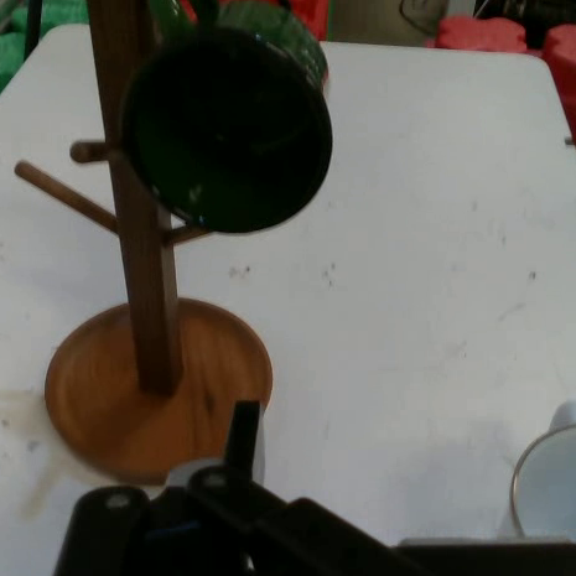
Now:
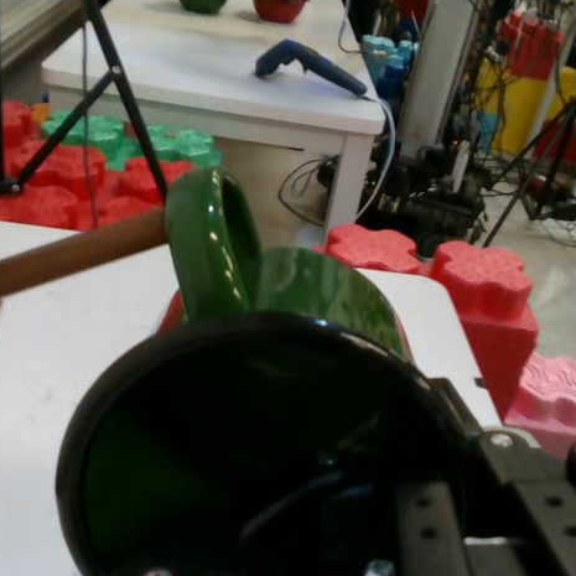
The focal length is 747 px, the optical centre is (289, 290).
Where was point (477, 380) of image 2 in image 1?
[567, 140]
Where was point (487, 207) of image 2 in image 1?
out of view
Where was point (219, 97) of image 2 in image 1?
out of view
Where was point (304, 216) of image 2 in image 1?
[426, 29]
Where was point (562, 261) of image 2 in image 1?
out of view
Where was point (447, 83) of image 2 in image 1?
out of view
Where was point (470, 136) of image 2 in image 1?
out of view
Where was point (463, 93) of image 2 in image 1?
out of view
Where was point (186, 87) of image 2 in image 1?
out of view
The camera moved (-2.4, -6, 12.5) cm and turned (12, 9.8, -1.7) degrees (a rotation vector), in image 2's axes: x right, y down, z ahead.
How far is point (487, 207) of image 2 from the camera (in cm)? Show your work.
Same point in image 1: out of view, so can't triangulate
Depth by eye ~ 267.6 cm
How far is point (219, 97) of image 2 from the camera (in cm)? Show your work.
Same point in image 1: out of view, so can't triangulate
Depth by eye ~ 130.3 cm
